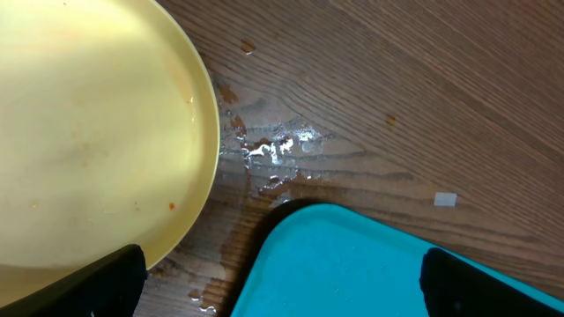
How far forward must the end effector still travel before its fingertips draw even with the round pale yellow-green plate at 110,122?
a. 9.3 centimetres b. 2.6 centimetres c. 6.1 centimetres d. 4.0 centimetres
a
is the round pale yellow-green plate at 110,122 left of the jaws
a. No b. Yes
b
